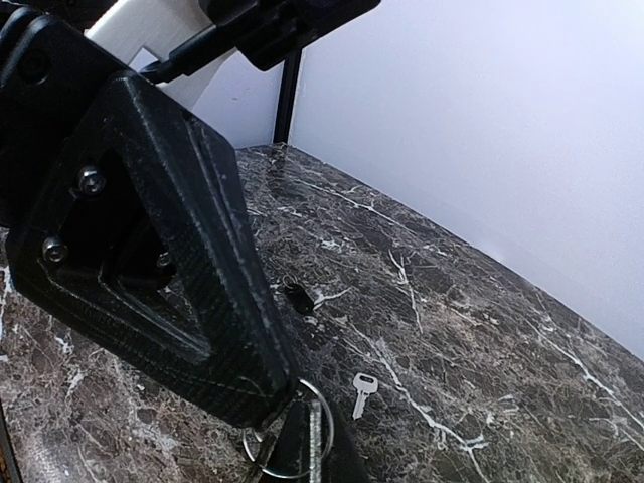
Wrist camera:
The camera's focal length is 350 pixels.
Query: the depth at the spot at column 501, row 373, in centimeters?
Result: 34.3cm
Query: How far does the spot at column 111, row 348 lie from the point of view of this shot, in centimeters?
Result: 6.6cm
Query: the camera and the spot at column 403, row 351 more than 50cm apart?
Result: no
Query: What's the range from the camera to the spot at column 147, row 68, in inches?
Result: 3.6in
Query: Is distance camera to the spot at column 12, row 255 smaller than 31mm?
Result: no
